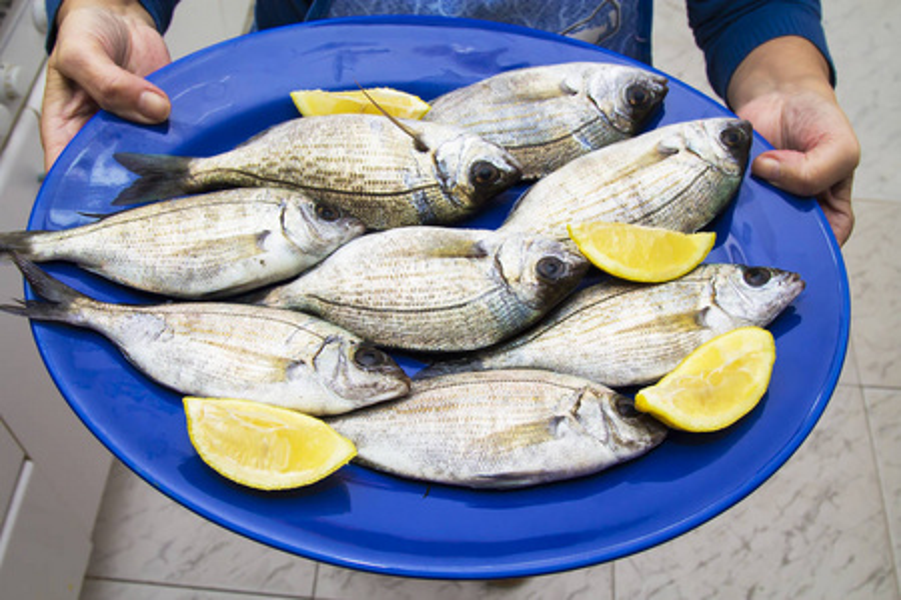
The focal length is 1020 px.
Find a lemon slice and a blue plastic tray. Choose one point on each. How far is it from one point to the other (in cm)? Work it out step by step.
Lemon slice: at (265, 443), depth ≈ 50.1 cm
Blue plastic tray: at (379, 499), depth ≈ 51.0 cm
Offset in the image plane ≈ 6.3 cm
Depth offset = 51.0 - 50.1 = 0.9 cm
Distance = √(offset in the image plane² + depth offset²) = √(6.3² + 0.9²) = 6.4 cm
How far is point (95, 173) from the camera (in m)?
0.582
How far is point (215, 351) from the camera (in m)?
0.525
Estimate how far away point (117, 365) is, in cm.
53.1
